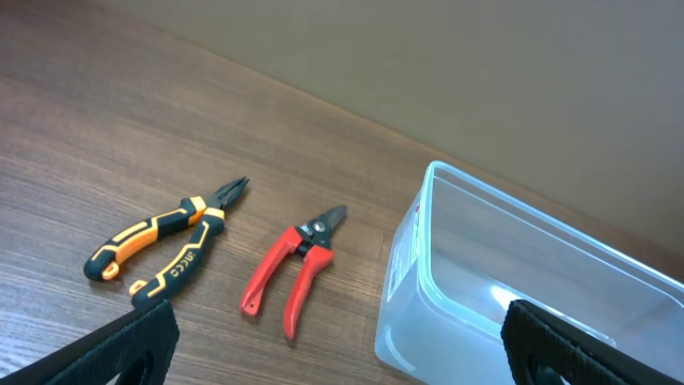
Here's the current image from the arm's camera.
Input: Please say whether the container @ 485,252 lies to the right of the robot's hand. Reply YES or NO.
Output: YES
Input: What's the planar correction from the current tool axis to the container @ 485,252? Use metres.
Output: 0.154 m to the right / 0.149 m down
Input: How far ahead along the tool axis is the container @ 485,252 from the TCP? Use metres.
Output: 0.236 m
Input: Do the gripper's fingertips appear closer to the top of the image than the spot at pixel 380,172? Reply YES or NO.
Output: NO
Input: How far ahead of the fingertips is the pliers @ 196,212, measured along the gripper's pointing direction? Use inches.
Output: 7.1 in
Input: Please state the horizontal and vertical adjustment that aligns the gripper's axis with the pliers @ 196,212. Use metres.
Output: 0.121 m to the left / 0.068 m down
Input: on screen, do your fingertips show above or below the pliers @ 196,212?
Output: below
